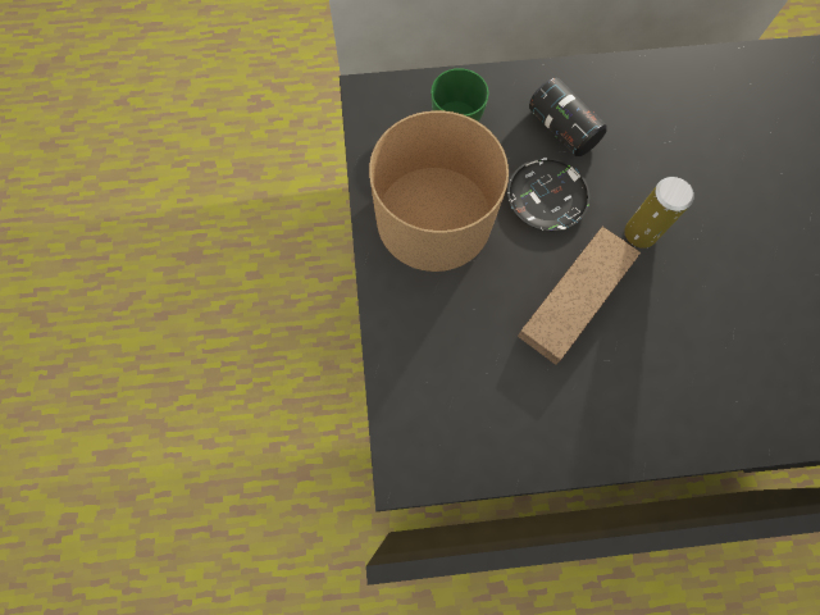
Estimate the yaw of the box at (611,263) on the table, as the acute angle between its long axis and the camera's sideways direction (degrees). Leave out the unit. 51
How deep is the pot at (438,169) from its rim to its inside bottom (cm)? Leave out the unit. 14
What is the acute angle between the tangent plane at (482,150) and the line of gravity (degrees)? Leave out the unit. 1
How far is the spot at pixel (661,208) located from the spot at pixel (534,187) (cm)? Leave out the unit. 21
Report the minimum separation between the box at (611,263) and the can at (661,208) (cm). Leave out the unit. 2
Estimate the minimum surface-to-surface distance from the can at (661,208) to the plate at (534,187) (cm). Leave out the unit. 7
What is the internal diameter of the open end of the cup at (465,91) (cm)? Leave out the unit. 9
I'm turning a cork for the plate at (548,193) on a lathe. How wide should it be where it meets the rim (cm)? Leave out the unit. 13
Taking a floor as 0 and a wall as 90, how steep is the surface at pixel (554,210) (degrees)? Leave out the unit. 0
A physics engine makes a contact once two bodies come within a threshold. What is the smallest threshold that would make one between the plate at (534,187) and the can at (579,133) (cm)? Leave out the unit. 2
